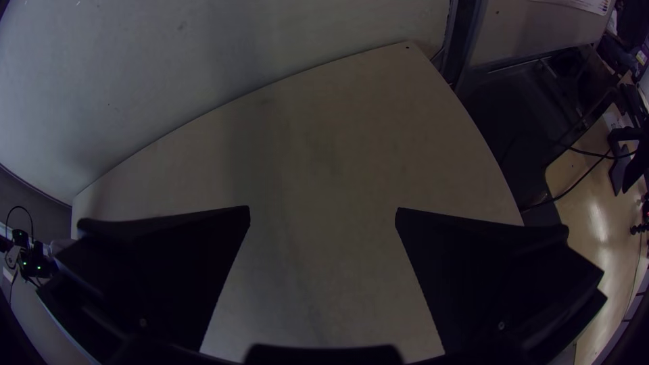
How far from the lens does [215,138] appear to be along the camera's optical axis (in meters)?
0.40

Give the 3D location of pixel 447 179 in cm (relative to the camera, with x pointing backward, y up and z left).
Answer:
(-28.6, -3.5, -17.1)

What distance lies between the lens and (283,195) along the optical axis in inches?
12.78

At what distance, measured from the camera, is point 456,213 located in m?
0.27

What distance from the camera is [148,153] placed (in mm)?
427

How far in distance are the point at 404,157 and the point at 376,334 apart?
24.4 centimetres

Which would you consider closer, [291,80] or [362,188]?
[362,188]

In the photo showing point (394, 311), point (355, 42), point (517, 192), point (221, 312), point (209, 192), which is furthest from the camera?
point (517, 192)

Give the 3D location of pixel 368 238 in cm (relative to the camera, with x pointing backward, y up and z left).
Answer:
(-27.8, -10.7, -5.7)

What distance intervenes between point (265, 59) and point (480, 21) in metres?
0.49

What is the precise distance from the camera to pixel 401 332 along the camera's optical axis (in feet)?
0.70

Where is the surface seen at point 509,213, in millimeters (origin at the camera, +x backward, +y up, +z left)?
(-243, -84, -263)

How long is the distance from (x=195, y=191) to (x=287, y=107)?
0.719ft

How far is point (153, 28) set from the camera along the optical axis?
0.25m

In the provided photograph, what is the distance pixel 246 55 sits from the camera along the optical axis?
367 mm

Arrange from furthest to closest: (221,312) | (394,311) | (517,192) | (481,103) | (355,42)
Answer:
(481,103) → (517,192) → (355,42) → (221,312) → (394,311)

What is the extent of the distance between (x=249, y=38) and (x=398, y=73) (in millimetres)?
263

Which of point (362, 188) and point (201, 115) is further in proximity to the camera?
point (201, 115)

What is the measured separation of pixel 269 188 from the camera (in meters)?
0.33

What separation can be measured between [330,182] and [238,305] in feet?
0.74

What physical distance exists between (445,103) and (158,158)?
1.859 ft

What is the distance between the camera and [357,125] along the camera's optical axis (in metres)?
0.35
